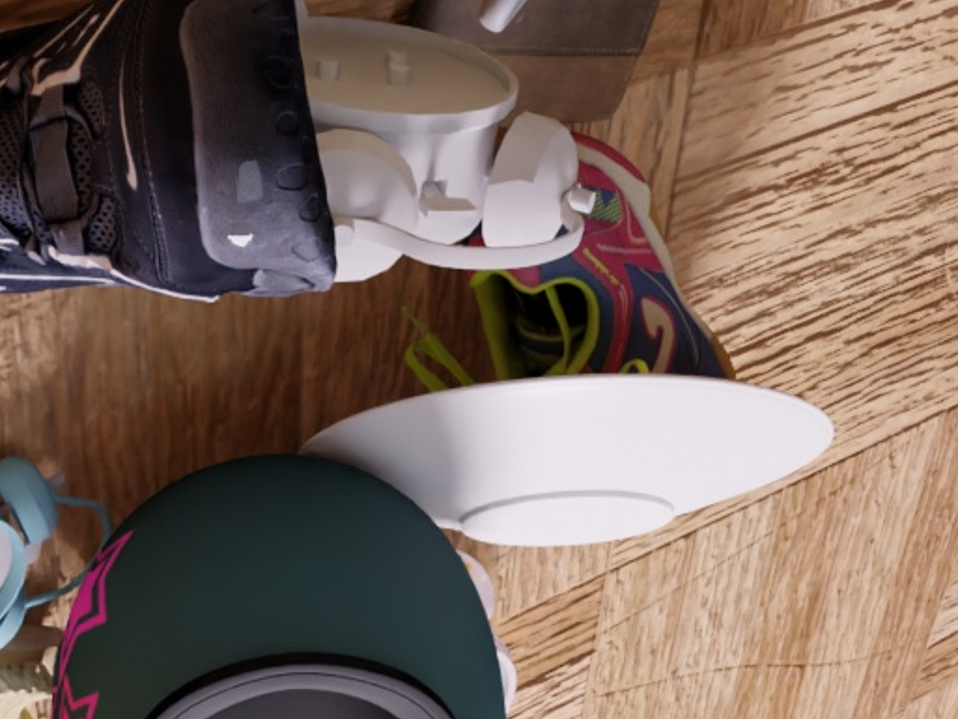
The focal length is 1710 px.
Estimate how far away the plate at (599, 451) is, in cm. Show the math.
Opposite edges: (302, 448), (828, 448)
Actual span ≈ 22.4 cm
Span in pixels = 828 - 302 = 526 px
Distance = focal length * actual span / span in pixels = 1710 * 22.4 / 526 = 72.8 cm
